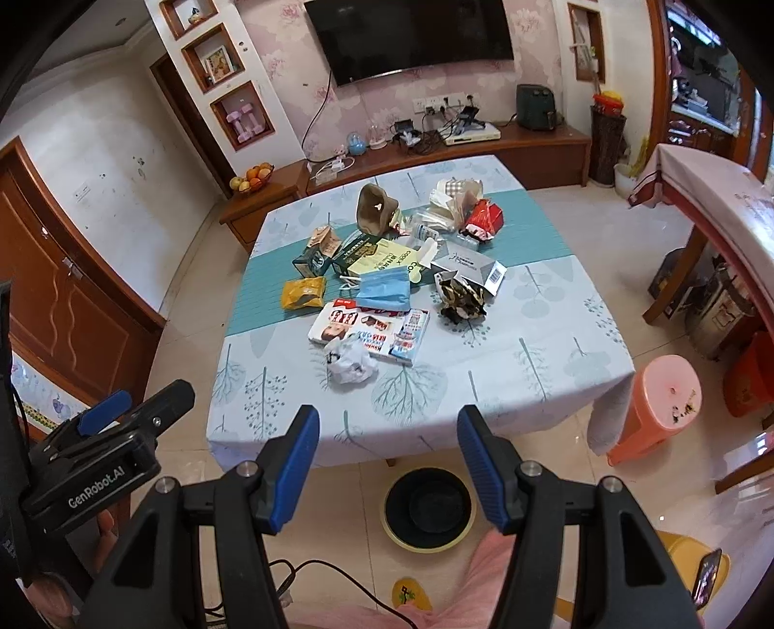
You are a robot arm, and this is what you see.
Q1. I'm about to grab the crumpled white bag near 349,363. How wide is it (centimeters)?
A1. 5.9 cm.

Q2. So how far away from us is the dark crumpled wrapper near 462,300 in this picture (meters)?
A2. 0.370 m.

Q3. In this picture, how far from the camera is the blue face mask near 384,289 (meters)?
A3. 0.425 m.

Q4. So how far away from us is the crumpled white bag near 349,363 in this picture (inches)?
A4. 14.6 in.

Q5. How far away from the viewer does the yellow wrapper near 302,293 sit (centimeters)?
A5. 47.9 cm.

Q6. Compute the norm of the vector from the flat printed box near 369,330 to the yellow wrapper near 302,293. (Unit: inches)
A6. 5.6 in.

